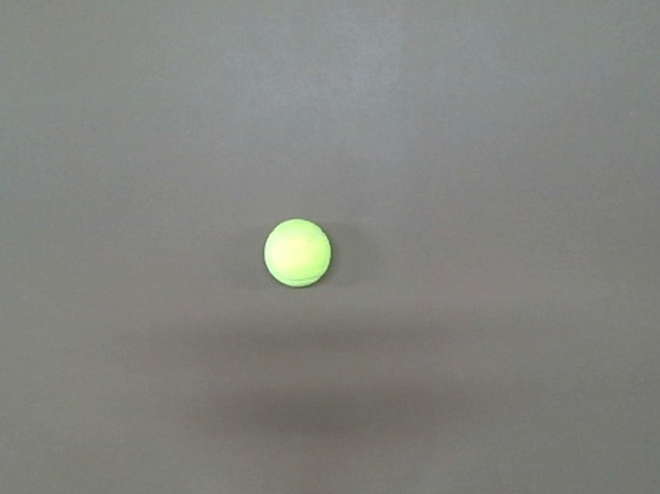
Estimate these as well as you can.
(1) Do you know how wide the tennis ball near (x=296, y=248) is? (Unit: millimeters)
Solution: Around 63 mm across.
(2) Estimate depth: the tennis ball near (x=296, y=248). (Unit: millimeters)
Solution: That's 554 mm.
